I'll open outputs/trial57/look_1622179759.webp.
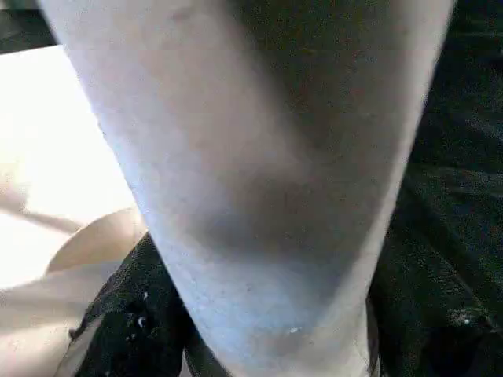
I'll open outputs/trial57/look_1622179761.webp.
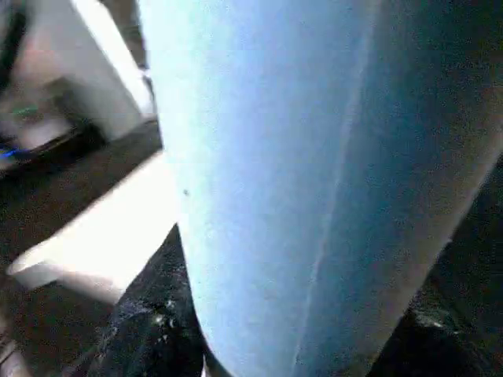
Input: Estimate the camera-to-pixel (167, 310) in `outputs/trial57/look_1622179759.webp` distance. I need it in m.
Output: Roughly 0.074 m
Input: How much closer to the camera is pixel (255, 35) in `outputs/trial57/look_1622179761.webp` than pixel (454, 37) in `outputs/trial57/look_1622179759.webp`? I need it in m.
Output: 0.291 m
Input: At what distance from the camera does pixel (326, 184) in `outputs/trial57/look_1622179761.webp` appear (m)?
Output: Roughly 0.040 m
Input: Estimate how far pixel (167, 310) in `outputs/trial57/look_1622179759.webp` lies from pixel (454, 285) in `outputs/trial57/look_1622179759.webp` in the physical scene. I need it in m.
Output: Roughly 0.065 m
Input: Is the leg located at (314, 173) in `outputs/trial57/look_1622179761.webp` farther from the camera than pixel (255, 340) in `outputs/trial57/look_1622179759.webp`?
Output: No
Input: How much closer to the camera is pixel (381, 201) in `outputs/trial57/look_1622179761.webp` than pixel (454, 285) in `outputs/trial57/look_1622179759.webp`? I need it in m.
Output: 0.024 m
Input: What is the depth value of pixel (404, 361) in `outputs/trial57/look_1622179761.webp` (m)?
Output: Roughly 0.065 m
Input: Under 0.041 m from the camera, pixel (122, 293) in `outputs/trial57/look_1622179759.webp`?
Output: No
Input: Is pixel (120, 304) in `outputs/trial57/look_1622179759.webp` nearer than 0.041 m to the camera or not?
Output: No
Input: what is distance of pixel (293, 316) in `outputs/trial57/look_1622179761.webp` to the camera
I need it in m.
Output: Roughly 0.053 m
